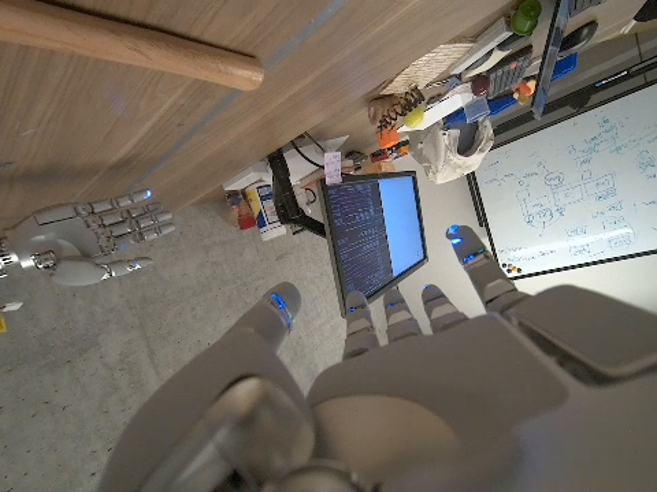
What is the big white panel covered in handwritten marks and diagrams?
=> It is a whiteboard.
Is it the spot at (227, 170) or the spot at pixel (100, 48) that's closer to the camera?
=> Closer: the spot at pixel (100, 48)
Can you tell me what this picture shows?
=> It shows a sideways view of a cluttered office or lab, with robotic hands with blue-lit fingertips, a wooden surface, a monitor and a whiteboard full of writing.
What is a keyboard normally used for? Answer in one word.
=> Typing
